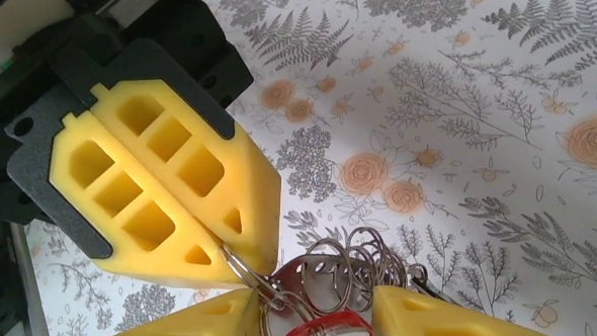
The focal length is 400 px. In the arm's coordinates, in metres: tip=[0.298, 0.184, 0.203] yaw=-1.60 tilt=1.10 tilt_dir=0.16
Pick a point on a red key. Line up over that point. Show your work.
Red key: at (325, 326)
Going straight down, the gripper lands at: (340, 323)
Gap right in the picture ≈ -0.004 m
Gap up in the picture ≈ 0.000 m
Picture right, in the arm's axes = (cos(yaw), sin(yaw)) = (cos(-1.60), sin(-1.60)) = (-0.029, -1.000)
Picture up, in the arm's axes = (-sin(yaw), cos(yaw)) = (1.000, -0.029)
Move = gap right · picture right + gap up · picture up = -0.004 · (-0.029, -1.000) + 0.000 · (1.000, -0.029) = (0.000, 0.004) m
Goal = tip + move = (0.298, 0.184) + (0.000, 0.004) = (0.298, 0.188) m
Length of the move = √(0.000² + 0.004²) = 0.004 m
Lined up before the move (within 0.02 m)? 0.004 < 0.02, so yes
